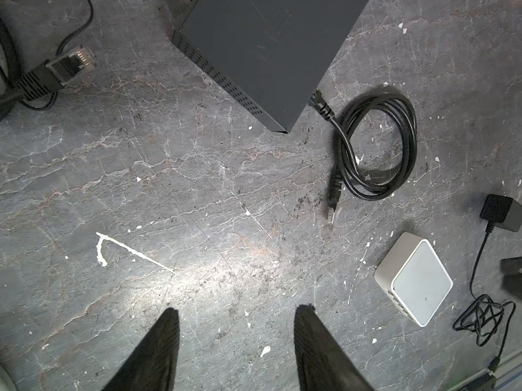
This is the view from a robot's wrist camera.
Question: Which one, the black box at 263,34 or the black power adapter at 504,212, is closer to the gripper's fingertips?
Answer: black box

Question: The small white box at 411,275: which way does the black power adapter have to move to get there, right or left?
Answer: left

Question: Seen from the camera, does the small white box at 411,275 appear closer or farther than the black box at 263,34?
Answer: farther

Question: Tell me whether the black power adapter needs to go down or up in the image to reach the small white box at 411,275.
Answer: down

